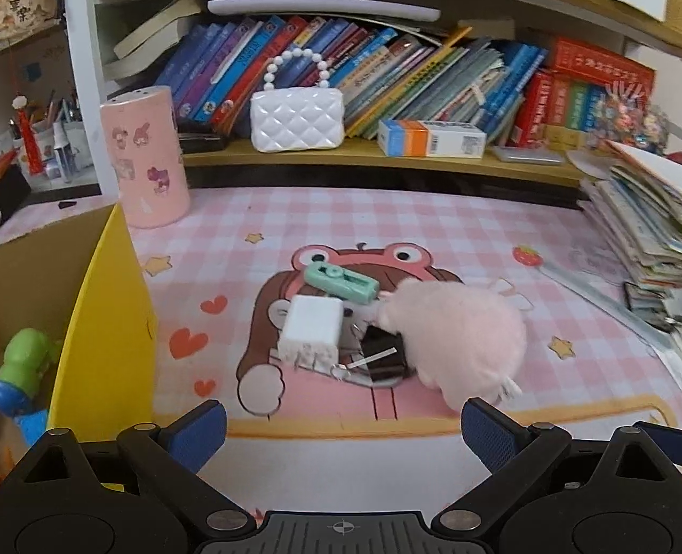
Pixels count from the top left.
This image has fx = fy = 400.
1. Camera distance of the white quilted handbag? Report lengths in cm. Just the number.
50.2
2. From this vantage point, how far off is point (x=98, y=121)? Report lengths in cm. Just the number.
47.0
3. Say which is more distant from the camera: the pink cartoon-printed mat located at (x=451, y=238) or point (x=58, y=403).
pink cartoon-printed mat located at (x=451, y=238)
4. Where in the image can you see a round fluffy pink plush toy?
(x=457, y=342)
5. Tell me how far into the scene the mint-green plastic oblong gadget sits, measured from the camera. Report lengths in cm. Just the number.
35.1
